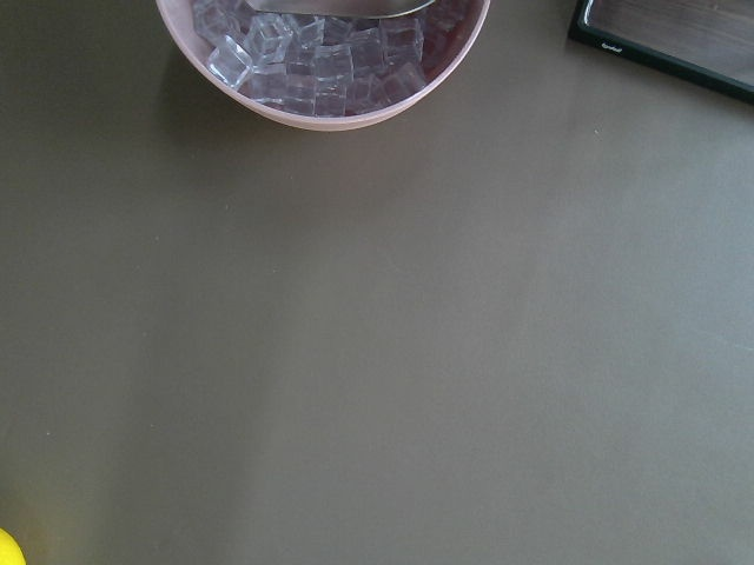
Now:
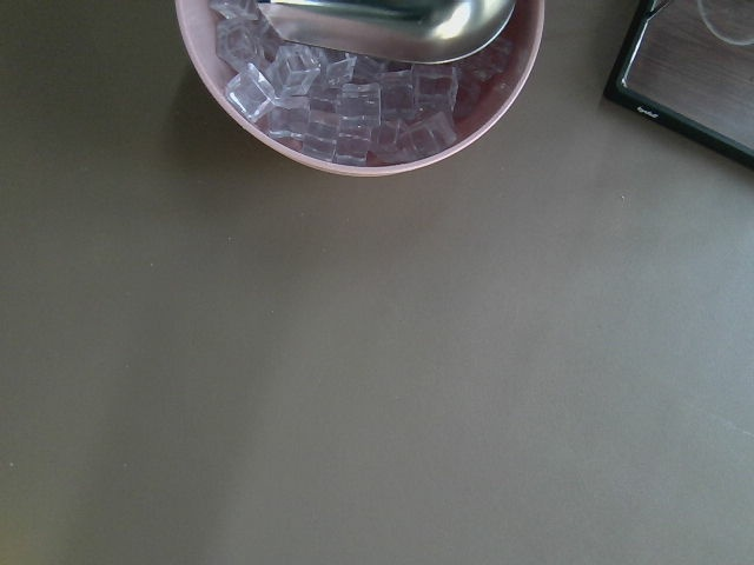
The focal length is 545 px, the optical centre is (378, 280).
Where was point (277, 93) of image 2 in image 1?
[255, 62]
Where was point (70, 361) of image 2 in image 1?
[91, 335]
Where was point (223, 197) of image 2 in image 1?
[216, 169]
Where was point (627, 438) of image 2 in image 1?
[621, 360]
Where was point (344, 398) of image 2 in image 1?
[349, 346]
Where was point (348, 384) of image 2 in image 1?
[351, 332]
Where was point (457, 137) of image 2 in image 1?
[427, 83]
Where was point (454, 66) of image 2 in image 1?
[417, 18]
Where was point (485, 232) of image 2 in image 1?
[467, 178]
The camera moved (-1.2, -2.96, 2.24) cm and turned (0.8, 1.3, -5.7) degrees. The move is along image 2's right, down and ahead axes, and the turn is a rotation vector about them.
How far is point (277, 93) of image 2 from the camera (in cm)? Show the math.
In image 1: (255, 62)
Lens distortion: small
With the camera's turn undone = (255, 62) rotated by (-0.8, -1.3, 5.7) degrees = (265, 58)
Parallax in y = 58 - 93 = -35 px
Pixels from centre = 58 - 280 = -222 px
Depth = (focal length × move down - pixels from centre × move ahead) / parallax = (545 × (-2.96) - (-222) × 2.24) / (-35) = (-1613.2 - (-497.28)) / (-35) = -1115.92 / (-35) = 31.9 cm
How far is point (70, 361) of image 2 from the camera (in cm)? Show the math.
In image 1: (91, 335)
Lens distortion: small
With the camera's turn undone = (91, 335) rotated by (-0.8, -1.3, 5.7) degrees = (70, 314)
Parallax in y = 314 - 361 = -47 px
Pixels from centre = 314 - 280 = 34 px
Depth = (focal length × move down - pixels from centre × move ahead) / parallax = (545 × (-2.96) - 34 × 2.24) / (-47) = (-1613.2 - 76.16) / (-47) = -1689.36 / (-47) = 35.9 cm
